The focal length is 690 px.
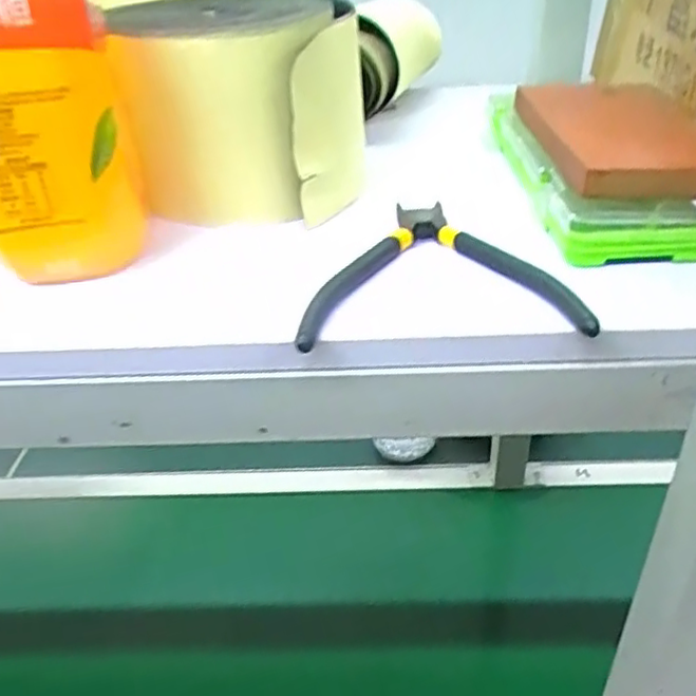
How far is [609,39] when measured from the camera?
0.55 m

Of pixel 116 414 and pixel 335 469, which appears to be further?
pixel 335 469

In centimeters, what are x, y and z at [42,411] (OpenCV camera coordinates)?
(-14.0, 2.9, 32.0)

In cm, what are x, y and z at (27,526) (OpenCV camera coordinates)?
(-45.4, 25.4, 97.7)

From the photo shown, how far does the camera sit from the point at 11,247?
0.34 meters

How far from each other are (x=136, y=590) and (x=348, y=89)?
2.731ft

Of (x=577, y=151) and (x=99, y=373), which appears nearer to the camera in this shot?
(x=99, y=373)

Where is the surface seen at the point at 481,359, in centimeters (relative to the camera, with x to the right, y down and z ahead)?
(5.9, 0.5, 30.0)

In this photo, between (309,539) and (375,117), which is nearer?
(375,117)

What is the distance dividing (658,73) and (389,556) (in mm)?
703

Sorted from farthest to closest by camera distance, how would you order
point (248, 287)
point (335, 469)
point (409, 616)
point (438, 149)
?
point (335, 469), point (409, 616), point (438, 149), point (248, 287)

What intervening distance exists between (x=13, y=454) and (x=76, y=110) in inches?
29.74

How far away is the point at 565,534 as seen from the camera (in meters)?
0.93

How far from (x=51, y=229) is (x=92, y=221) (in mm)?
19

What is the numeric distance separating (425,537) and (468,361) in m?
0.69

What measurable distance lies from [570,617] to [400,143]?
0.52m

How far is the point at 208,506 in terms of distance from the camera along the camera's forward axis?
0.93 metres

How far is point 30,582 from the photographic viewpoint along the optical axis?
989 millimetres

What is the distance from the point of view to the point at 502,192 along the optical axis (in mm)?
528

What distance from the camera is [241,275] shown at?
1.322 ft

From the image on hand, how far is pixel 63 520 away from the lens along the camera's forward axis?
0.97 metres

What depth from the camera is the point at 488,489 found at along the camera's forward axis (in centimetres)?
90.1

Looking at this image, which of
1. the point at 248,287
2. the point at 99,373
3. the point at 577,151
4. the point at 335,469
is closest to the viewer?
the point at 99,373
